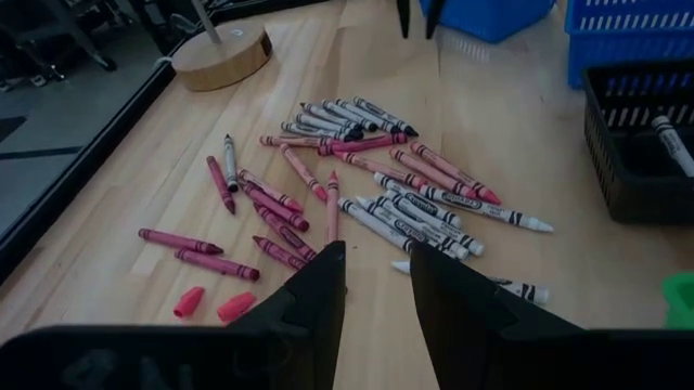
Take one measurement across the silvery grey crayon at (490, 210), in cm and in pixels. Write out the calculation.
Physical span: about 9.3 cm
Opposite edges: (419, 190), (554, 229)
Span in pixels = sqrt((554 - 419)^2 + (229 - 190)^2) = 141 px
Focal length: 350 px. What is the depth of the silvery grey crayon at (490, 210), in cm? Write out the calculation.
Distance from the camera = focal length * physical span / span in pixels = 350 * 9.3 / 141 = 23.1 cm
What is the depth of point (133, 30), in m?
3.360
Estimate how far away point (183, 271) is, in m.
0.273
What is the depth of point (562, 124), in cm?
28.7
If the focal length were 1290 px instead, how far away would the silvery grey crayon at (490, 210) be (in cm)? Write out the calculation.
Distance from the camera = focal length * physical span / span in pixels = 1290 * 9.3 / 141 = 85.1 cm
